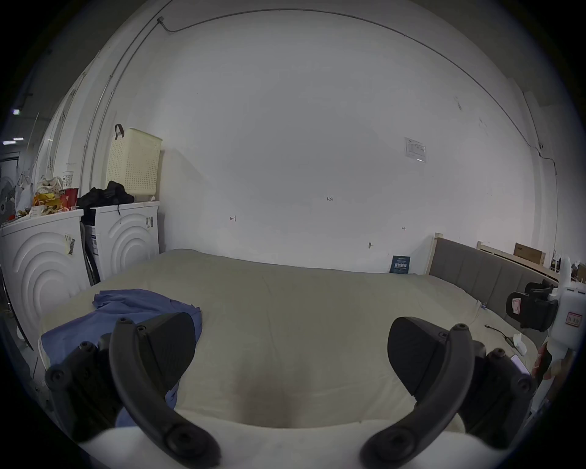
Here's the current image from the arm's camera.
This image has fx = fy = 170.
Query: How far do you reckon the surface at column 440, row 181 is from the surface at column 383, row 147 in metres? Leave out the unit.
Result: 0.616
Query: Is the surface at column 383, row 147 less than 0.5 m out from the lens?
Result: no
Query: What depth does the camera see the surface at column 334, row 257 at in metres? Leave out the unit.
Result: 1.180
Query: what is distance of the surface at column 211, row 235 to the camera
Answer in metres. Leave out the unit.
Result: 1.175
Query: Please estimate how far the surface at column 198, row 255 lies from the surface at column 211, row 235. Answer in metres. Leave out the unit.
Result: 0.184
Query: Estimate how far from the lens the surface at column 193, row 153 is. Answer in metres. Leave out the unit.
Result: 1.073
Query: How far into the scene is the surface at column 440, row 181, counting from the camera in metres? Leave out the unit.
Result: 1.062
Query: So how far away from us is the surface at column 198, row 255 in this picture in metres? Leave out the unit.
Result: 1.059
